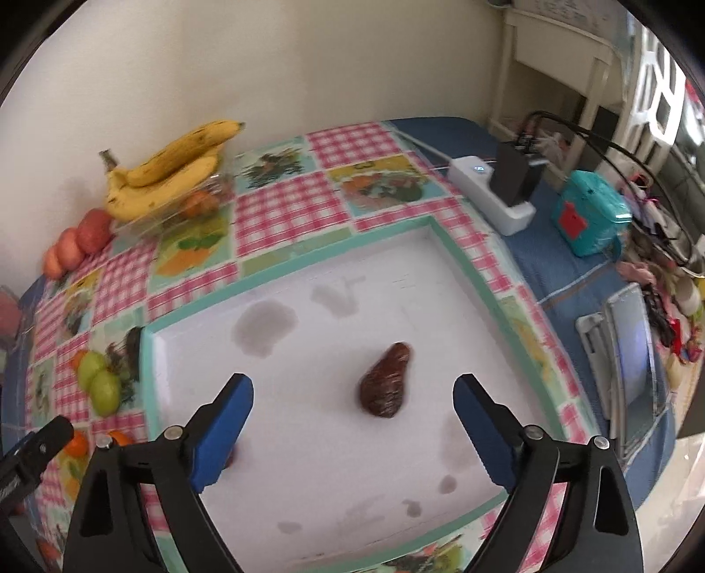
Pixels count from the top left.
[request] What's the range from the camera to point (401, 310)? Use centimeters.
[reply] about 21.9 cm
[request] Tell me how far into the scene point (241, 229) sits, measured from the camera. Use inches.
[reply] about 10.9 in
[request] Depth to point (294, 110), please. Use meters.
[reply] about 0.347 m
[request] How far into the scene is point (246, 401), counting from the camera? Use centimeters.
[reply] about 10.3 cm
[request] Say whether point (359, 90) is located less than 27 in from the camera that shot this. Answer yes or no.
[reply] yes
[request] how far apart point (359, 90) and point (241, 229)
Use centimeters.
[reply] about 30.9 cm
